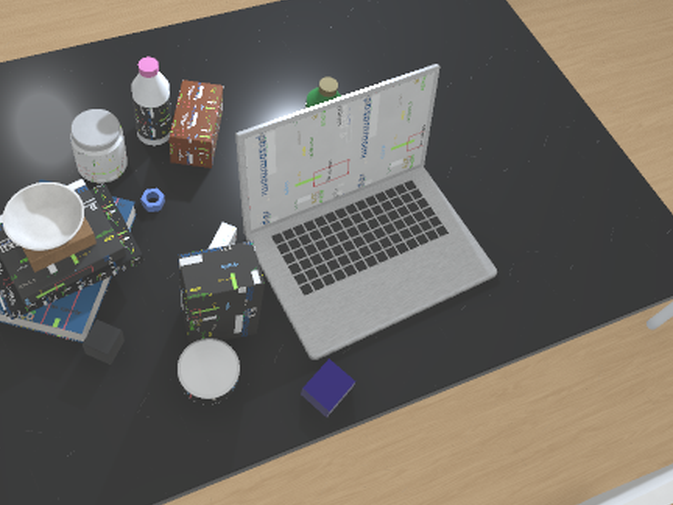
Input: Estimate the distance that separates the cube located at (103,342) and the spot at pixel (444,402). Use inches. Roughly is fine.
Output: around 43 inches
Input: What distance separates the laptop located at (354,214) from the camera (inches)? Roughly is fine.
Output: around 46 inches
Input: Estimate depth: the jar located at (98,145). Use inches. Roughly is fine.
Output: around 42 inches
